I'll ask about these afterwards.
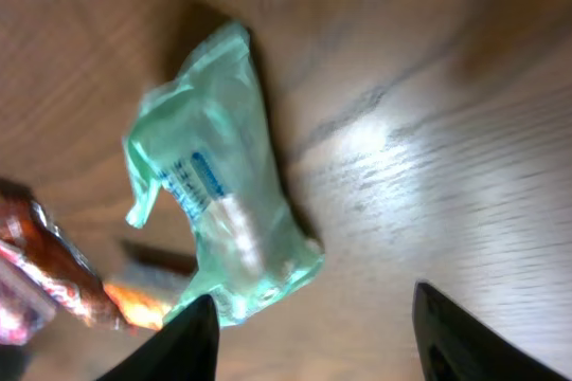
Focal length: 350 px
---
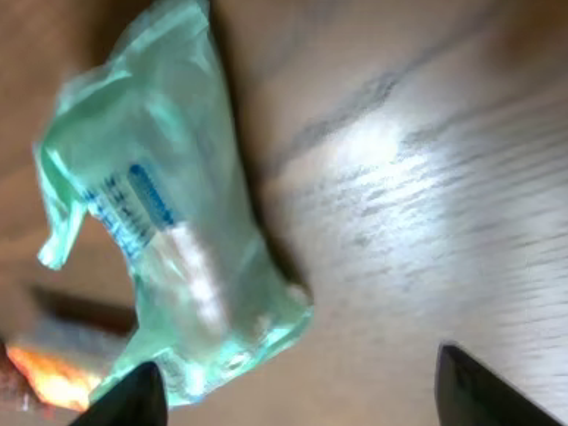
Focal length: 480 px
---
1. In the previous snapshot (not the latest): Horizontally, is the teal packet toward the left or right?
left
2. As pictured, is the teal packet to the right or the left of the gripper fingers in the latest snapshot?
left
